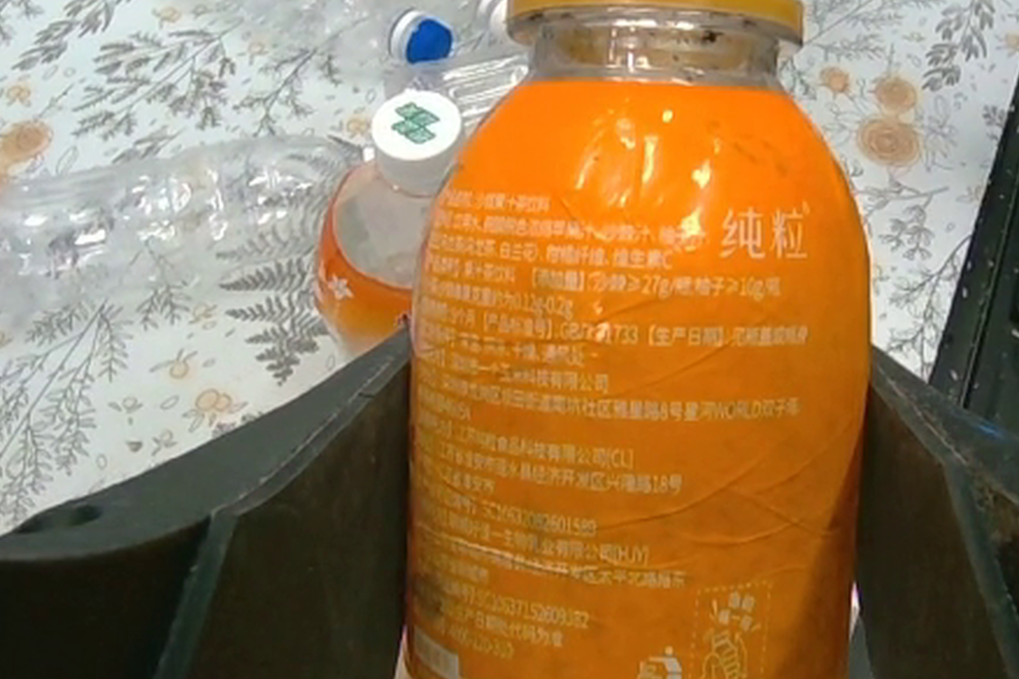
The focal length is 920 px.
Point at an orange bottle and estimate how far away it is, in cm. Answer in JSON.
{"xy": [645, 305], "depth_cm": 9.9}
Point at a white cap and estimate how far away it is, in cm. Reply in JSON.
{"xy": [417, 124], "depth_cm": 29.3}
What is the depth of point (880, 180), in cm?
54.6
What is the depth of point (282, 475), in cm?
8.3
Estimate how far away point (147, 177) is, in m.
0.52
